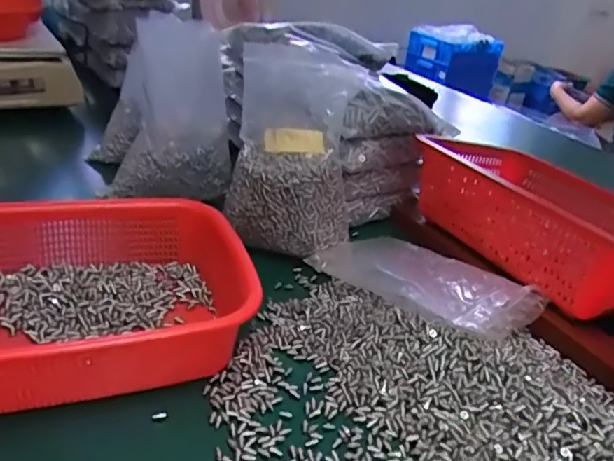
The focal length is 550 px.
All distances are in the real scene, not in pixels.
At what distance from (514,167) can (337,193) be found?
330mm

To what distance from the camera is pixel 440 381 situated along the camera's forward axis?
1.464 ft

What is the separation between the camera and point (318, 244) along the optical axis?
59.8cm

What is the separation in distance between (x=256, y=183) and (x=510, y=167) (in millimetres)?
406

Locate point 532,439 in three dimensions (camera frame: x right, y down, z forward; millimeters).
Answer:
(162, 150, 397)

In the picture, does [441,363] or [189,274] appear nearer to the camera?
[441,363]

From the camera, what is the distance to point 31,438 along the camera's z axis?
1.287 ft

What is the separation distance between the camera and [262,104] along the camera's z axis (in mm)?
639

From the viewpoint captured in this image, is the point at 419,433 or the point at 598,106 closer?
the point at 419,433

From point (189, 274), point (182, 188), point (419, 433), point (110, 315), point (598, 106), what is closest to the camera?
point (419, 433)

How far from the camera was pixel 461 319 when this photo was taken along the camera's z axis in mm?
464

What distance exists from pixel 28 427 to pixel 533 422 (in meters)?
0.364

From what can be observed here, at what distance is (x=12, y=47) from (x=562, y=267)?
0.727 metres

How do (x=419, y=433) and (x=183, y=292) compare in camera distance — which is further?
(x=183, y=292)

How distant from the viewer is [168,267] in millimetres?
551

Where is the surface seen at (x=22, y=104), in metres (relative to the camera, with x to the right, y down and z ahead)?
(-0.425, -0.188, 0.827)

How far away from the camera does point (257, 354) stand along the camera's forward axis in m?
0.474

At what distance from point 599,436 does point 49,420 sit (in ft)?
1.273

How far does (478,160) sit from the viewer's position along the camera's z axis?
0.761 meters

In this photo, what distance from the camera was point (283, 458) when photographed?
1.277 feet

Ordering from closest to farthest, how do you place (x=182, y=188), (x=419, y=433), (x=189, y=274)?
1. (x=419, y=433)
2. (x=189, y=274)
3. (x=182, y=188)

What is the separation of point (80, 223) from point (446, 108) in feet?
5.584

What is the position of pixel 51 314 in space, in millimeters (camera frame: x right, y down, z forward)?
(-214, 70, 464)
